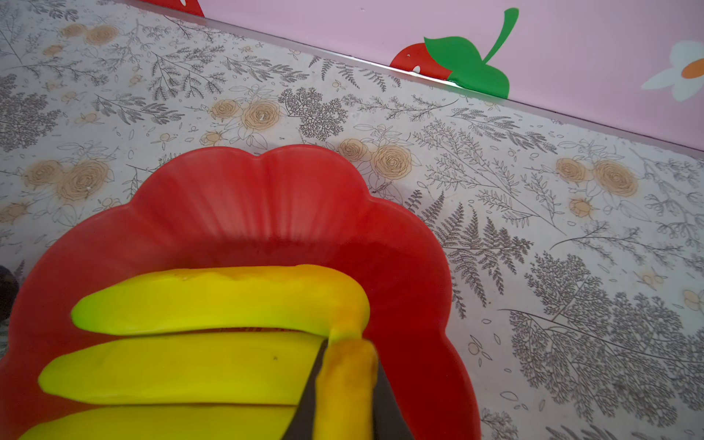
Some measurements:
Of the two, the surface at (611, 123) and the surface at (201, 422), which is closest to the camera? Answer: The surface at (201, 422).
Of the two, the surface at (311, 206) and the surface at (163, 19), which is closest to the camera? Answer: The surface at (311, 206).
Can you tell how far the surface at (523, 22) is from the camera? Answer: Roughly 0.244m.
